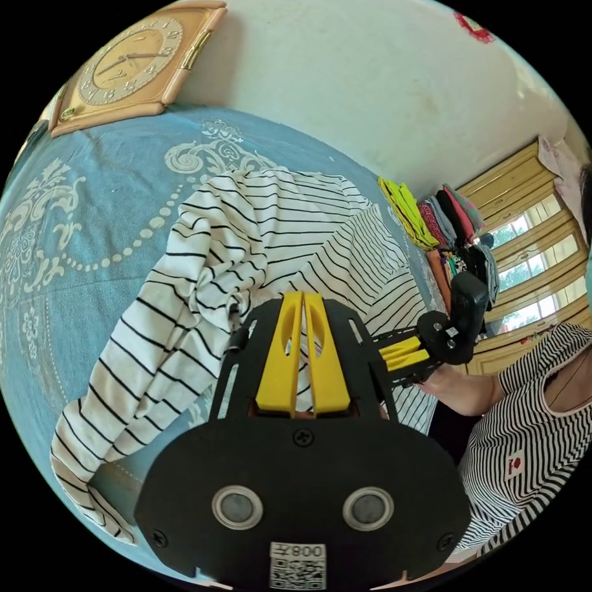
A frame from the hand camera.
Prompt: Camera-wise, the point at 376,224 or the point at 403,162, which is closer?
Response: point at 376,224

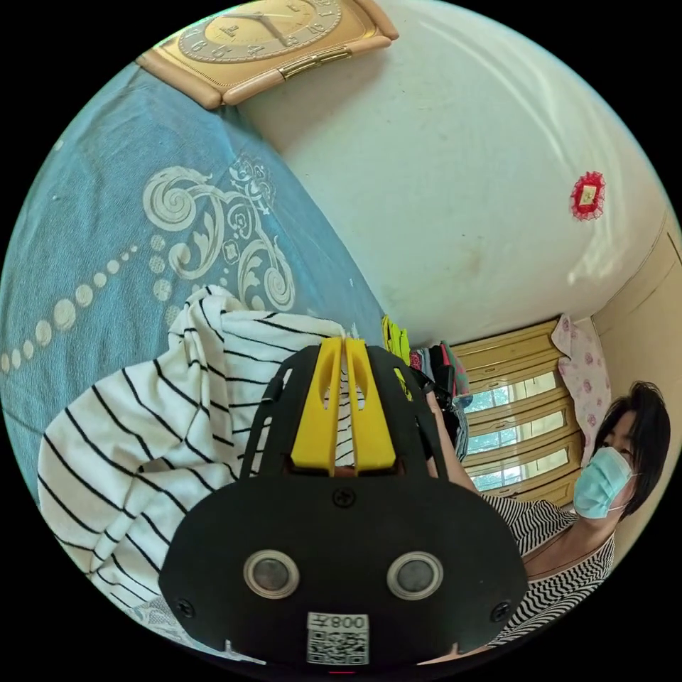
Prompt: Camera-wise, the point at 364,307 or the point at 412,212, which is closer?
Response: point at 412,212

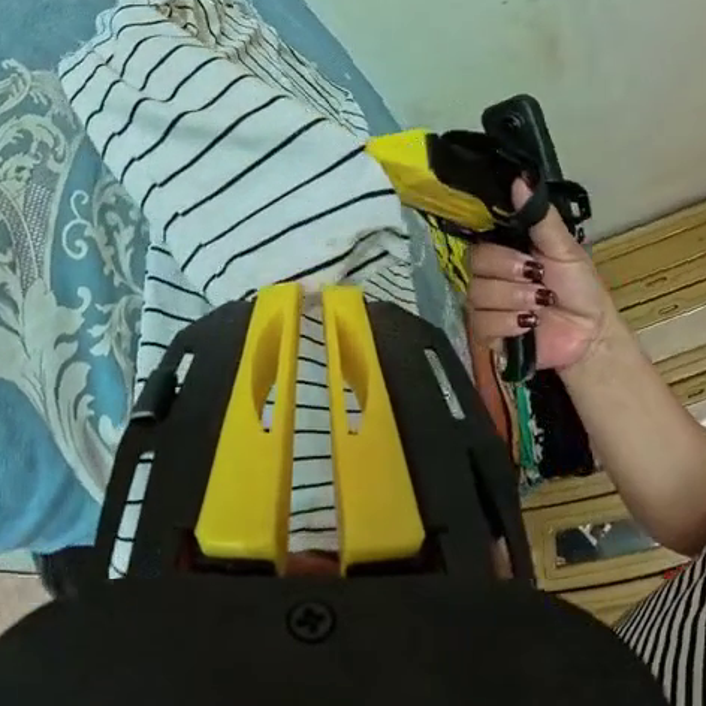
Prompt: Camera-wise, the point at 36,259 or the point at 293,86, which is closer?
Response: point at 36,259

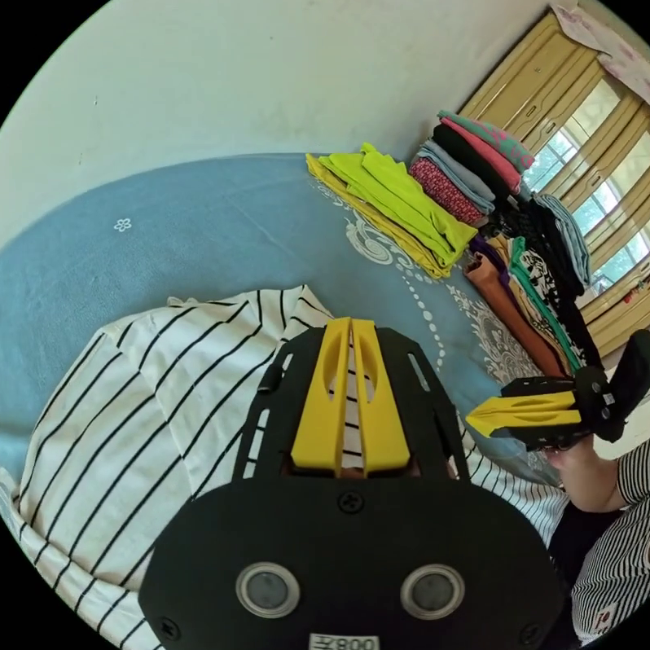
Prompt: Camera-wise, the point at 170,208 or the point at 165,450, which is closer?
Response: point at 165,450

